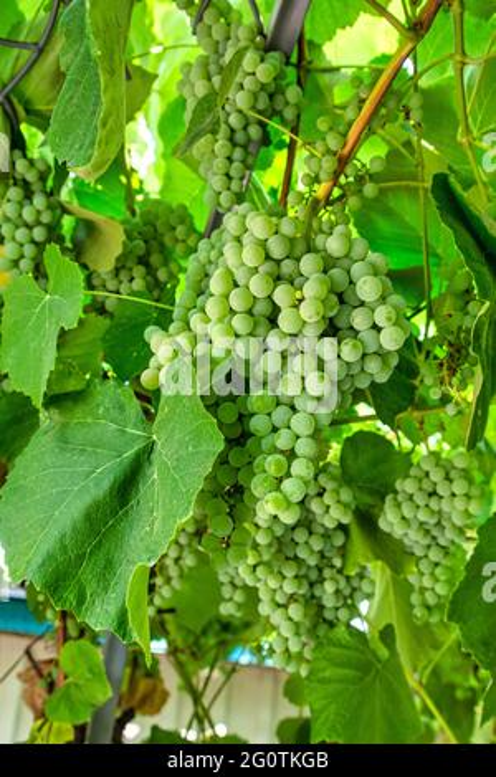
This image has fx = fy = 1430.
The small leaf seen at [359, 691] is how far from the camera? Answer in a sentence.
In this image, the depth of the small leaf seen at [359, 691] is roughly 1.057 meters.
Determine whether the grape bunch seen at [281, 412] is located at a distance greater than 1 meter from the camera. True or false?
false
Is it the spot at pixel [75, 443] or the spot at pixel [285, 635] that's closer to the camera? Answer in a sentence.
Out of the spot at pixel [75, 443] and the spot at pixel [285, 635], closest to the camera is the spot at pixel [75, 443].
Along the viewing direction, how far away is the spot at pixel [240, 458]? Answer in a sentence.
From where the picture was taken, the spot at pixel [240, 458] is about 0.750 meters away.
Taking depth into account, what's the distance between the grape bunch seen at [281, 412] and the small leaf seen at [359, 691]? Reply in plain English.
Straight-line distance, the grape bunch seen at [281, 412] to the small leaf seen at [359, 691]: 0.398 meters.
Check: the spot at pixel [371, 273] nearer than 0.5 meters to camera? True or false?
false
